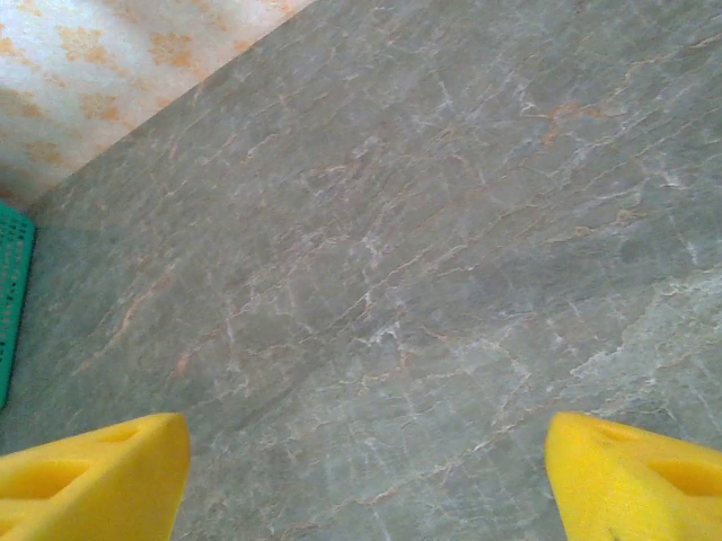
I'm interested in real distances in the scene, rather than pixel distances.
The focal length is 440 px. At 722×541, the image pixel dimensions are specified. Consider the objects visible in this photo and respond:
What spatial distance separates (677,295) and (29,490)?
0.846 feet

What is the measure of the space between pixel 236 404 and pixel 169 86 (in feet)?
1.37

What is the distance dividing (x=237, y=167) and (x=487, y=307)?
11.53 inches

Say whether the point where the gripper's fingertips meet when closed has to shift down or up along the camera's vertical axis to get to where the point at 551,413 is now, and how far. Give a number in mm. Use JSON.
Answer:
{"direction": "down", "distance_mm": 42}

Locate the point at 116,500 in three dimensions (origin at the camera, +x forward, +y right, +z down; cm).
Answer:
(6.8, -3.9, 3.7)

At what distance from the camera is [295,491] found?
296 millimetres

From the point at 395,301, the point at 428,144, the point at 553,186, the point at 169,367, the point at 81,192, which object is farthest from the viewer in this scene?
the point at 81,192

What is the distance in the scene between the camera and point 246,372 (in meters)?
0.35

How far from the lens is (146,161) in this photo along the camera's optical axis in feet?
1.77

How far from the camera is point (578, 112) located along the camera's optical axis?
0.27m

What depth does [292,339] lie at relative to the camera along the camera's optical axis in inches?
13.25

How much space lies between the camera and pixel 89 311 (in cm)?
50.3

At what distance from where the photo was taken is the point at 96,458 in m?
0.07

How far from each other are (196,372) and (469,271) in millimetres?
251

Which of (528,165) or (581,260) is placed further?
(528,165)

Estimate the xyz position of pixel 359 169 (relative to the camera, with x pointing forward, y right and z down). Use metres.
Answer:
(0.354, -0.005, -0.078)

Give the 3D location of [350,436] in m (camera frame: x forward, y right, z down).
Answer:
(0.287, -0.010, 0.111)

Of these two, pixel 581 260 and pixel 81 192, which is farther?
pixel 81 192

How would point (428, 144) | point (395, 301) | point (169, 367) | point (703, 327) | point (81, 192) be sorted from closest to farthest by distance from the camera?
point (703, 327) → point (395, 301) → point (428, 144) → point (169, 367) → point (81, 192)

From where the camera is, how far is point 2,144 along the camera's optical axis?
61.3 centimetres

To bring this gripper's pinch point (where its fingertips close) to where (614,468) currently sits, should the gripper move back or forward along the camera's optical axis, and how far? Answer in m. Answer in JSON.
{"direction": "back", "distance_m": 0.024}

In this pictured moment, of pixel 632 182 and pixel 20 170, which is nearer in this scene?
pixel 632 182

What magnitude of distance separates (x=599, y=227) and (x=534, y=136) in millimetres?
76

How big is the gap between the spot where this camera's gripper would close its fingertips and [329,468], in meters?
0.22

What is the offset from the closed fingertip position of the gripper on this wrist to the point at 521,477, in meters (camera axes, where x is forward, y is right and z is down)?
(0.136, 0.082, 0.075)

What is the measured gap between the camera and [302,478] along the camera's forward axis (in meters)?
0.30

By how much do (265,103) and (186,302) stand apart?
0.704 feet
